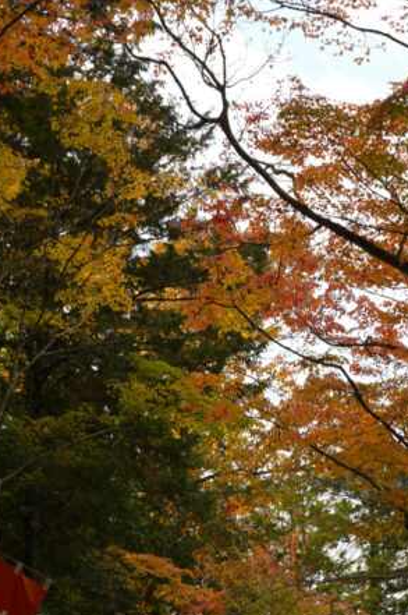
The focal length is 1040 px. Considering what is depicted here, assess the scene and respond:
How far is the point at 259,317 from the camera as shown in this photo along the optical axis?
1206 cm

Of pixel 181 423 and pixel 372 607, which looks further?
pixel 372 607

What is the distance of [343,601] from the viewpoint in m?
23.3

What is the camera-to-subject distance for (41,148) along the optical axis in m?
16.8

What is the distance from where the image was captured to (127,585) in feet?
53.2

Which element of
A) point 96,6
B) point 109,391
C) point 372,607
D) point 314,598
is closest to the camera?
point 96,6

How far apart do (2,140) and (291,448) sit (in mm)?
6928

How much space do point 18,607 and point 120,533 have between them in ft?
29.7

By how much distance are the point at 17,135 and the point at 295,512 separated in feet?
36.7

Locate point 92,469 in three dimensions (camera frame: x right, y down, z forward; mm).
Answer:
(-1760, 2543, 16321)

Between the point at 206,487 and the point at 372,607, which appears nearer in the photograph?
the point at 206,487

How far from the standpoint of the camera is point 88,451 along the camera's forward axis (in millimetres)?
16253

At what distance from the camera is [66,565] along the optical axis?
1666 cm

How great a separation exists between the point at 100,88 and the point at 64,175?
1547 millimetres

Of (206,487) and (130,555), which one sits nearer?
(130,555)

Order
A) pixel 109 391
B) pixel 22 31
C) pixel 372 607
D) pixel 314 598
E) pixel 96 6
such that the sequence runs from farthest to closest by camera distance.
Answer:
pixel 372 607, pixel 314 598, pixel 109 391, pixel 96 6, pixel 22 31

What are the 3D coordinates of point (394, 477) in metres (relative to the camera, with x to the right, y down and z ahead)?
(2.05, 1.82, 11.07)

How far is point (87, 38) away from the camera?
1179 cm

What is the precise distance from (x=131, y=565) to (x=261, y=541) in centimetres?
505

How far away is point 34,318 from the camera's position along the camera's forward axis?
15.1 meters

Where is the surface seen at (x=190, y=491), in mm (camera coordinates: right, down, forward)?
(-248, 3221, 18112)

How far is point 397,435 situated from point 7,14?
19.0ft

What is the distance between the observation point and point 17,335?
16.6m
